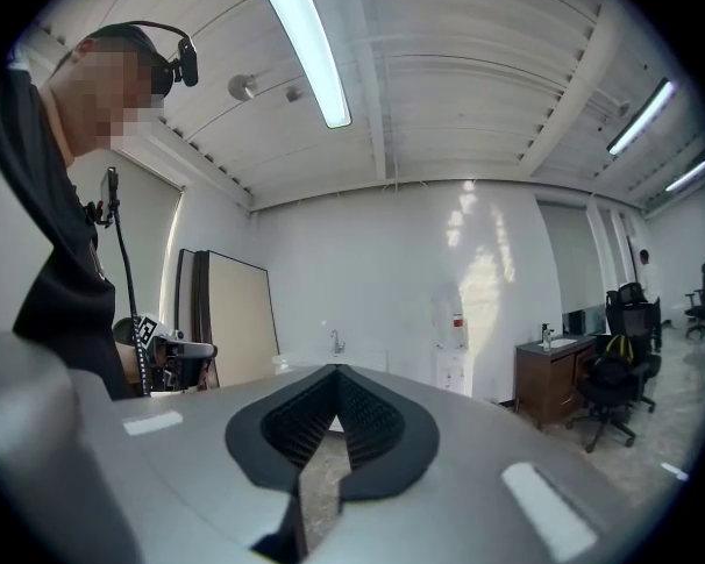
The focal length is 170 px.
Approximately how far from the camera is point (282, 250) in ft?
7.44

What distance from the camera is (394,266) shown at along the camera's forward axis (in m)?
1.94

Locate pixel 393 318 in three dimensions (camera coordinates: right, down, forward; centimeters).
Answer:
(44.6, 38.8, 185.6)

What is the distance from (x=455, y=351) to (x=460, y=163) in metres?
2.16

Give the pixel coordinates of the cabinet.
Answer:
(321,361)

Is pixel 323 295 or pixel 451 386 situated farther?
pixel 323 295

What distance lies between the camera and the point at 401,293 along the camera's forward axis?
6.175 feet

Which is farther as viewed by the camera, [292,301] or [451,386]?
[292,301]

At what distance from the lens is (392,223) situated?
2.03 metres

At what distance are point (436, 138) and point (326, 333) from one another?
98.18 inches

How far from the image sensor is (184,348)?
239 mm

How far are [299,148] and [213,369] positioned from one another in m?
2.34

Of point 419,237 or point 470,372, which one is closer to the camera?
point 470,372

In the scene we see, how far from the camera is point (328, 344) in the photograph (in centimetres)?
194.2

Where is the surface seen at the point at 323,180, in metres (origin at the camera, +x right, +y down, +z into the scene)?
(-0.362, -1.333, 2.098)

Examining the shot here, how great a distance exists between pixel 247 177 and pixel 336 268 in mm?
1738

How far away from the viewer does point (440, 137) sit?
4.819 feet

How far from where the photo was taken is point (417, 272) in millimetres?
1887
